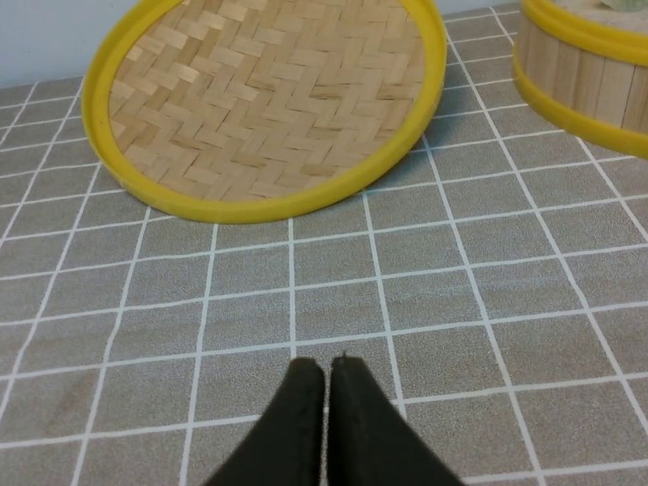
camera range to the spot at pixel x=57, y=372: 30 cm
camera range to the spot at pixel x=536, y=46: 41 cm
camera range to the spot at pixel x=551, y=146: 40 cm
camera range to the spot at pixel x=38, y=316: 34 cm
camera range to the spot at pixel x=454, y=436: 25 cm
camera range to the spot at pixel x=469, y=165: 39 cm
